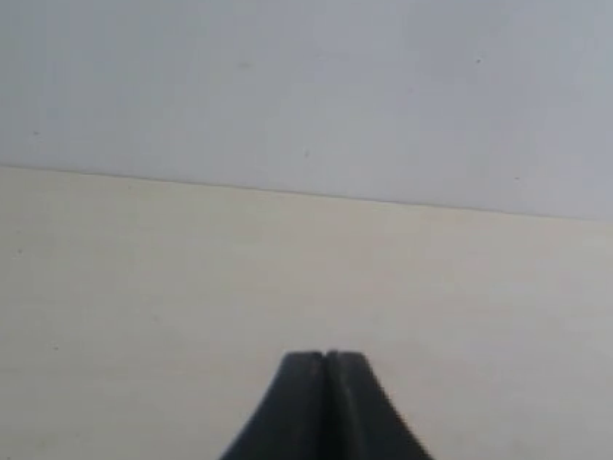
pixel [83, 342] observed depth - 18 inches
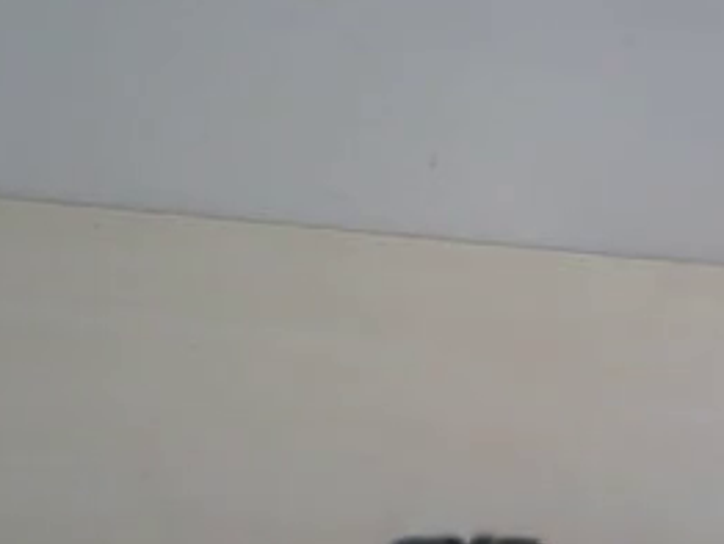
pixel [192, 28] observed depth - 26 inches
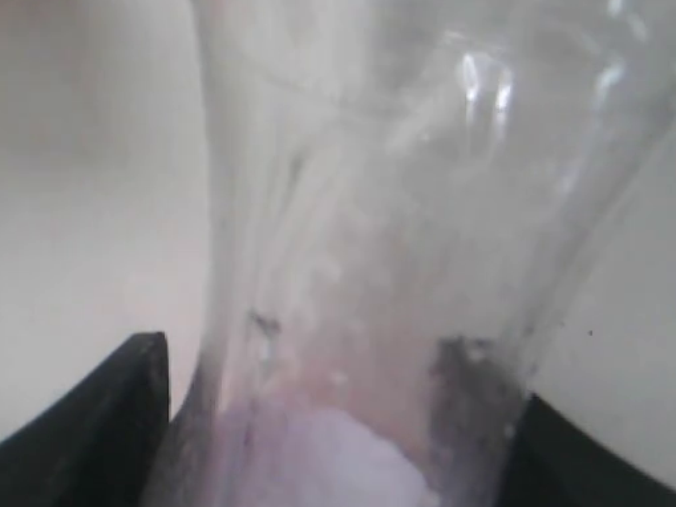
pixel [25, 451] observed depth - 3 inches
